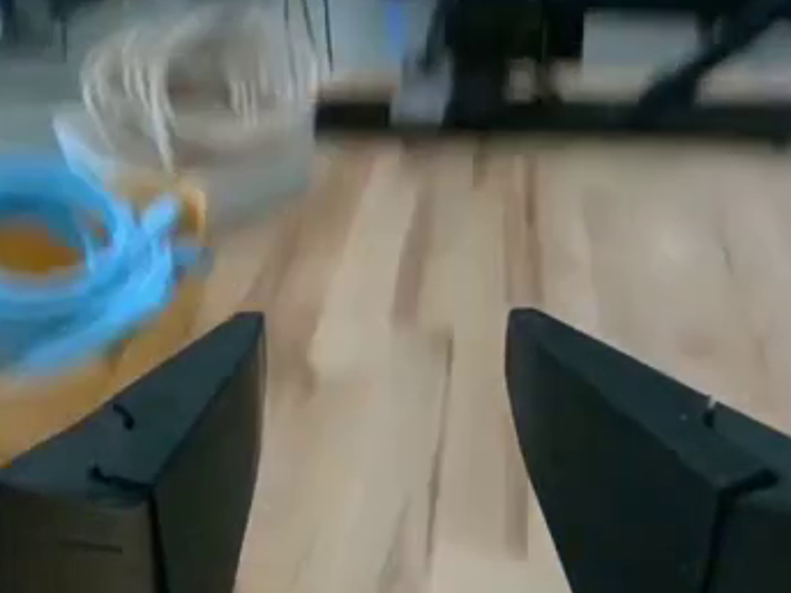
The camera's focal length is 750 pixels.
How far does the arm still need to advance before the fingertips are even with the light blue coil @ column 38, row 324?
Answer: 27 cm
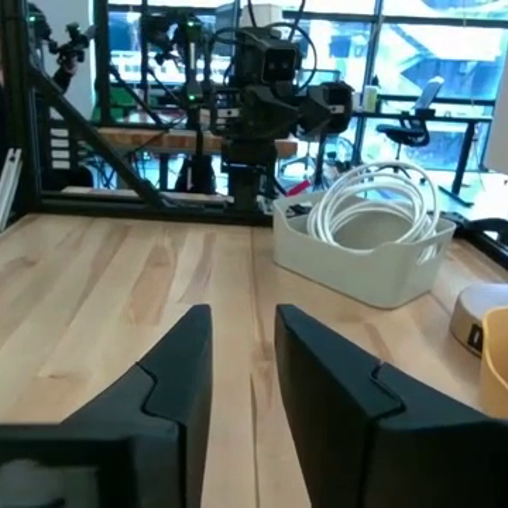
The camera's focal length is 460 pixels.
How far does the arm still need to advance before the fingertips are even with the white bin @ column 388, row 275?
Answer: 35 cm
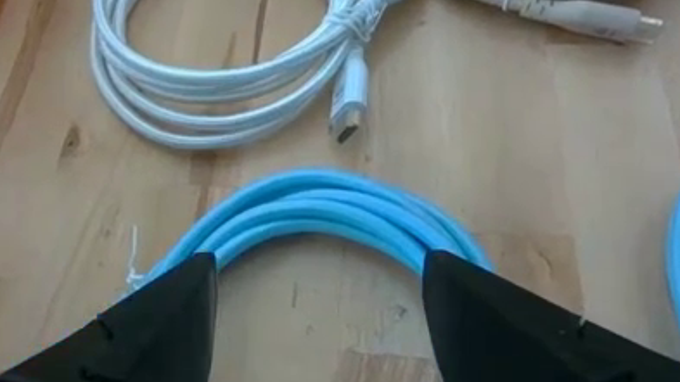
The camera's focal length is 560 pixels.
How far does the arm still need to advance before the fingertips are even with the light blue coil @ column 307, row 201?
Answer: 10 cm
